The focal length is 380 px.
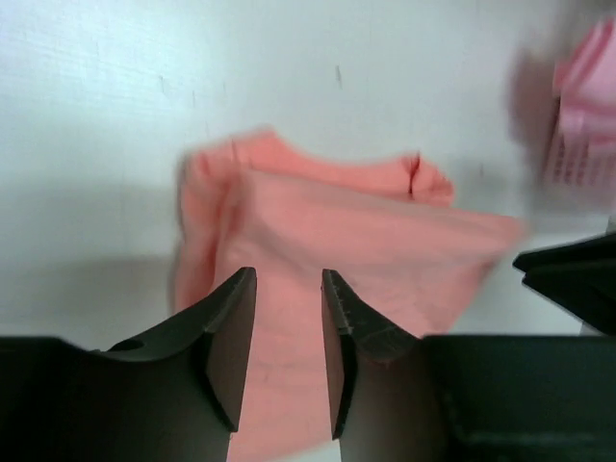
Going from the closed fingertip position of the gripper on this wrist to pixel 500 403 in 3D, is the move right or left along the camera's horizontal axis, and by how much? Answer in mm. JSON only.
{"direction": "right", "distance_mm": 23}

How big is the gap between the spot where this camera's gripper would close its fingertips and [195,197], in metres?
0.110

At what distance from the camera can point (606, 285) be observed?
25.7 centimetres

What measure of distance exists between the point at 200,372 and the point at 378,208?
0.793 ft

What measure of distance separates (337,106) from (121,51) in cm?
14.5

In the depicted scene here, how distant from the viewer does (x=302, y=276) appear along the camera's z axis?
28.8cm

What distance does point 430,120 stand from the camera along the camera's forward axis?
33.1 cm

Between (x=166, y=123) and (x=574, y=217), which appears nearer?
(x=166, y=123)

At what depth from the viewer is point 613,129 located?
13.68 inches

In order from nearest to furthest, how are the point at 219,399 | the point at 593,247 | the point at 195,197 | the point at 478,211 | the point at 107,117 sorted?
1. the point at 219,399
2. the point at 107,117
3. the point at 195,197
4. the point at 593,247
5. the point at 478,211

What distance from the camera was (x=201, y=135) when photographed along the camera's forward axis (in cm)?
22.8

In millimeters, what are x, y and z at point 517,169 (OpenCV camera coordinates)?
(245, -73, 424)

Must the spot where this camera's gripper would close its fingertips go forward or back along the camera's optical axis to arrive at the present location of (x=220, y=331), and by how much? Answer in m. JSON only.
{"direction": "back", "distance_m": 0.056}

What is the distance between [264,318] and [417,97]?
22.0cm

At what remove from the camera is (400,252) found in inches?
12.83

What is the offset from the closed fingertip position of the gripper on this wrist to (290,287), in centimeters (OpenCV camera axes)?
(-0.3, 2.3, 13.7)

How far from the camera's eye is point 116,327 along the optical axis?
0.226 metres

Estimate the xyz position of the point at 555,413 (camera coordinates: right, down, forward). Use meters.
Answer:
(0.021, 0.015, 0.031)

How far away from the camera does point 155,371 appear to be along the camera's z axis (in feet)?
0.205

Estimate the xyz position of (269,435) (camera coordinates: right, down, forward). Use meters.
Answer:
(-0.025, 0.165, 0.309)

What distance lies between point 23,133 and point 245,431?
0.251m

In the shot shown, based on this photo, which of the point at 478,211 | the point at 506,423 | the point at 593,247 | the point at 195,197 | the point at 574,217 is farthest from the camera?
the point at 574,217

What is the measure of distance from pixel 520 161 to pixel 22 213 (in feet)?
1.504

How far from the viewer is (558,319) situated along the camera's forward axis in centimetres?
57.9

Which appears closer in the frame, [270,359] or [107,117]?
[107,117]

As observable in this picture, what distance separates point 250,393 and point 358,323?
223mm

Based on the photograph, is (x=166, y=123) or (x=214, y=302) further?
(x=166, y=123)
